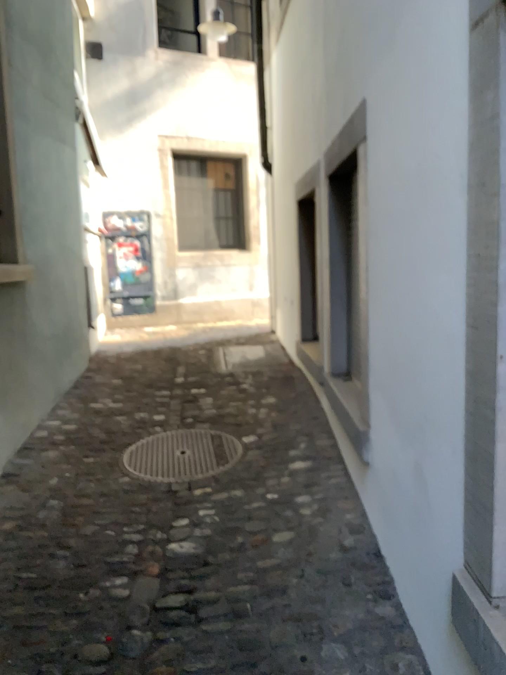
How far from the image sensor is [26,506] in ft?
8.71

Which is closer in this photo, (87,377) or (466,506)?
(466,506)

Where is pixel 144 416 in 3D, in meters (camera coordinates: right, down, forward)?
(-0.74, 0.55, 3.86)

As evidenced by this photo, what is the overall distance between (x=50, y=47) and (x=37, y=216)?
4.67ft

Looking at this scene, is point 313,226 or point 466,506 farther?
point 313,226

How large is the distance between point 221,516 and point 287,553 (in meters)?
0.43

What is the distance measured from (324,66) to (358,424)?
6.26 feet

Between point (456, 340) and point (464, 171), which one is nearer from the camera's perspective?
point (464, 171)

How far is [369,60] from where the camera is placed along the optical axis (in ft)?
6.66

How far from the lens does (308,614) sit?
6.08 ft

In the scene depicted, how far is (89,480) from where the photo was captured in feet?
9.62

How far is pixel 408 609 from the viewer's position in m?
1.78

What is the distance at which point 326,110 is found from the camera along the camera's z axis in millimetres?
3000

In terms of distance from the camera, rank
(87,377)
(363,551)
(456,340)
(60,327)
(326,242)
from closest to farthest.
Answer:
(456,340), (363,551), (326,242), (60,327), (87,377)

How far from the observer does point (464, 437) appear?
1244 mm

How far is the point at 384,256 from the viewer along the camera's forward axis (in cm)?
191

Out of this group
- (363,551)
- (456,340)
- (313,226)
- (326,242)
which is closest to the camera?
(456,340)

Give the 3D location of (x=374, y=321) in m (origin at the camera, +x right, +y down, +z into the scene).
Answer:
(0.45, -0.05, 2.12)

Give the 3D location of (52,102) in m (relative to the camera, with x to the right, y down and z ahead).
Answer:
(-1.56, -1.80, 4.39)

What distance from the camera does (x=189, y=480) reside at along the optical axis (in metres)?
2.91

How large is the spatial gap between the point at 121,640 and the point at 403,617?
90 cm

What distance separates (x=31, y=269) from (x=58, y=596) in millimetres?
2094

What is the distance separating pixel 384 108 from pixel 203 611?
1770mm
